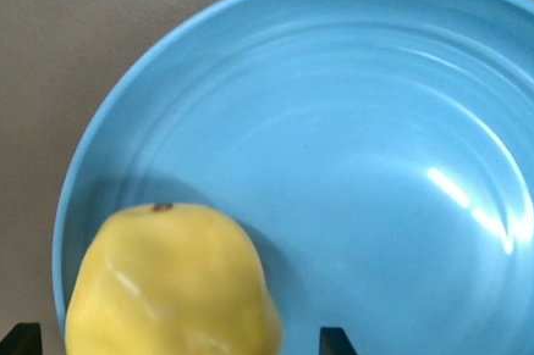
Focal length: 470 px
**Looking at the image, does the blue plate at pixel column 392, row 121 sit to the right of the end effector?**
Yes

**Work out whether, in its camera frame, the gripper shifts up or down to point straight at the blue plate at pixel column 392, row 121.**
Up

